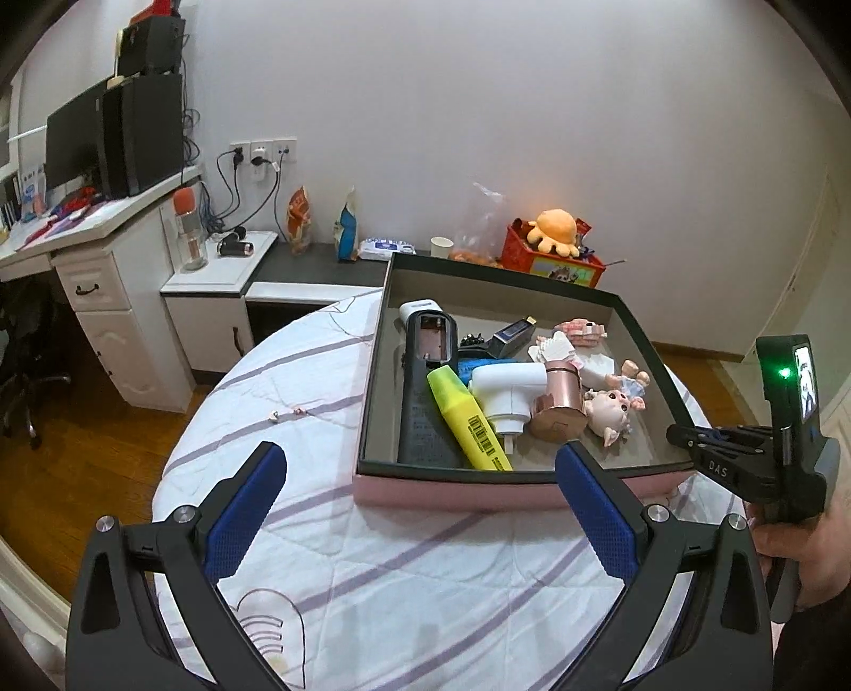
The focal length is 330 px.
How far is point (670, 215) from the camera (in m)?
1.062
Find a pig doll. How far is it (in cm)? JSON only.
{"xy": [612, 407], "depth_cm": 23.8}
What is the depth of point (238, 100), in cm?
72.1
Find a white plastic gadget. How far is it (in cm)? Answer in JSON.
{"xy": [508, 386], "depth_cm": 22.9}
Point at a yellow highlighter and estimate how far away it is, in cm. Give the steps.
Location: (468, 420)
Opposite edges: (451, 432), (483, 413)
Apparent size = √((483 − 451)² + (432 − 413)²) = 37 px
True size ≈ 2.5 cm
Distance = focal length × true size / apparent size = 330 × 2.5 / 37 = 22.3 cm
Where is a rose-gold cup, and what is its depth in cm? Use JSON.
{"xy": [559, 404], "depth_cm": 22.6}
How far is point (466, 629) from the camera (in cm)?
13.8
